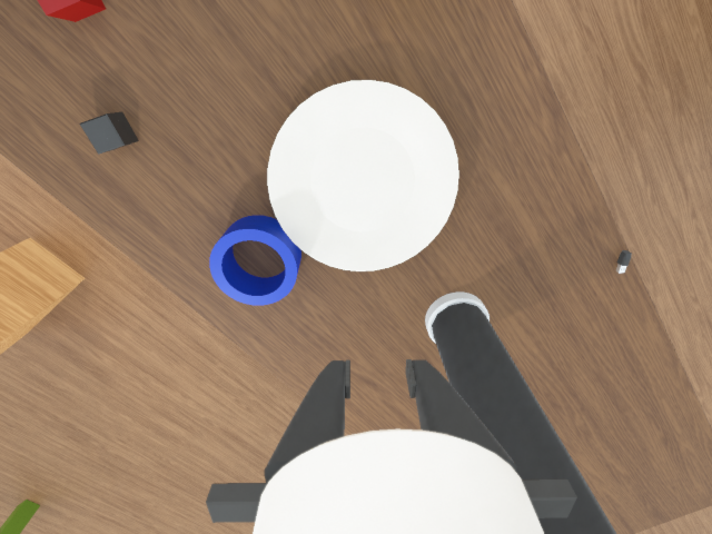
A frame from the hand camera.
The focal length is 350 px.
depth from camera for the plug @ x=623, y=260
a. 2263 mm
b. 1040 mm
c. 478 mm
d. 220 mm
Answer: c
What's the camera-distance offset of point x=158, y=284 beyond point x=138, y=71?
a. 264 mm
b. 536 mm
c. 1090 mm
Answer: c
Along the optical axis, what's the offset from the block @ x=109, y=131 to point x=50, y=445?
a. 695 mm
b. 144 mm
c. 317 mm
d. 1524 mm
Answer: d
